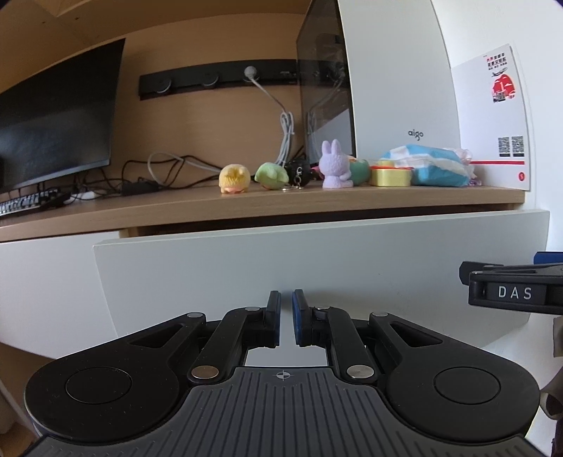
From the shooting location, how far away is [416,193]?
0.204 metres

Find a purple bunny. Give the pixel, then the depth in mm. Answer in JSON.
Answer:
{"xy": [335, 165], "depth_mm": 221}

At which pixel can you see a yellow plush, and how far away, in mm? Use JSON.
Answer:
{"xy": [235, 178], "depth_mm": 236}

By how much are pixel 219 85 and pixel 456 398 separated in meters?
0.800

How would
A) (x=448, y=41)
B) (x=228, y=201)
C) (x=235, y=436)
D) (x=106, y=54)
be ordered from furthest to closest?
1. (x=106, y=54)
2. (x=448, y=41)
3. (x=228, y=201)
4. (x=235, y=436)

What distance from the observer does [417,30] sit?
0.293 metres

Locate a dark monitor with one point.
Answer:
(56, 120)

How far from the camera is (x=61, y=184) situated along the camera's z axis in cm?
58.5

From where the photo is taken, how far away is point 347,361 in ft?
0.214

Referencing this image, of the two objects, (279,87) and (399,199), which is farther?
(279,87)

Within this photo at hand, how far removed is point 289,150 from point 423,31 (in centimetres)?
46.8

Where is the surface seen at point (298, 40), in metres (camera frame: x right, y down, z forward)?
(0.045, -0.548, 0.590)

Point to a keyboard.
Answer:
(25, 204)

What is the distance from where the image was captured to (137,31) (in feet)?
1.888

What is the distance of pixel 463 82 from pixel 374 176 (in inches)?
10.84

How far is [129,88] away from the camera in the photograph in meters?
0.613

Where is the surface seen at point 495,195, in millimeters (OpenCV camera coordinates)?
(235, -45, 218)

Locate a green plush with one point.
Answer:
[271, 175]

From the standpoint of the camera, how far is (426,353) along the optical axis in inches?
2.51

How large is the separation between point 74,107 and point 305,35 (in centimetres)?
66.1

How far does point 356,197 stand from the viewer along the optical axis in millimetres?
196

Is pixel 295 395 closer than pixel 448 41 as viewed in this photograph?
Yes
